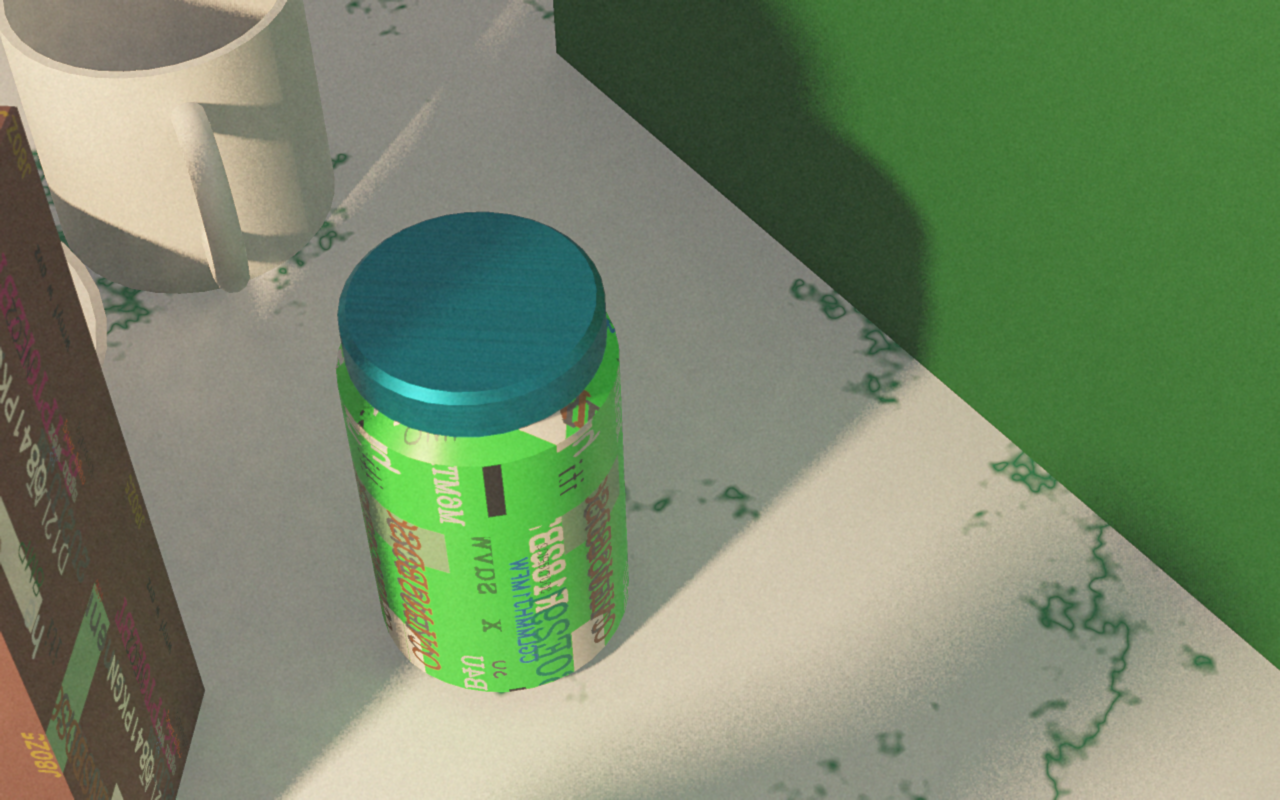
What's the length of the vector from the mug at (174, 127) to the jar at (487, 447)? (in centimetres) Just the number.

17.6

What's the z-distance of the jar at (487, 447) from the camera? (in centimetres) Just the number.

46.6

which is deeper the spot at (1137, 267) or the spot at (821, 259)

spot at (821, 259)

